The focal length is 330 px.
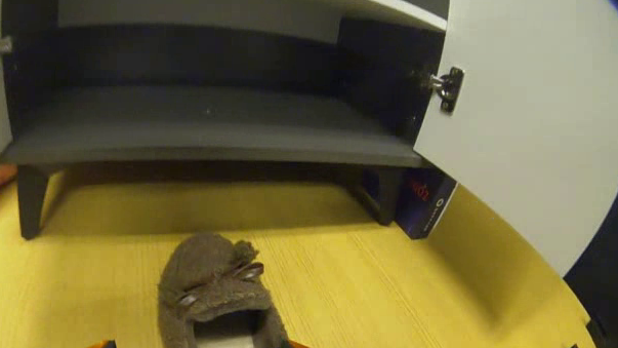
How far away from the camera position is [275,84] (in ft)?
1.900

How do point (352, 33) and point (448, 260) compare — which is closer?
point (448, 260)

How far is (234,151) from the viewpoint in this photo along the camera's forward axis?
0.285 meters

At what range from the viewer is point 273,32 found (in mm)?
531

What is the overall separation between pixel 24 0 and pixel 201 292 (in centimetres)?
36.1

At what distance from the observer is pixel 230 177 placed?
18.96 inches

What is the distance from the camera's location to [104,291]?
0.231m

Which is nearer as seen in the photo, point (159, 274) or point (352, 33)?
point (159, 274)

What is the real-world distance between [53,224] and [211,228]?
190 mm

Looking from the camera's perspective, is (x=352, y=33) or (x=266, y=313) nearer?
(x=266, y=313)

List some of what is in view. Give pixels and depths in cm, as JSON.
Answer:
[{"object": "small dark box", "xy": [424, 201], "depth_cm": 43.4}]

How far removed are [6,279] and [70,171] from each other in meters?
0.236

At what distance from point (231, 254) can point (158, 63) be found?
404mm

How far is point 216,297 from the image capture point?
18.3 cm

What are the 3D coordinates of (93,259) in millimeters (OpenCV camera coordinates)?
(-208, 94, 260)

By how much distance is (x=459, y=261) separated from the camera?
17.40 inches

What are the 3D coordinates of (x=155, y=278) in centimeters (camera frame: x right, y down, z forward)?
(-14.1, 11.2, 26.7)

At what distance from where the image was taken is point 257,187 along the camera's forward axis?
476mm
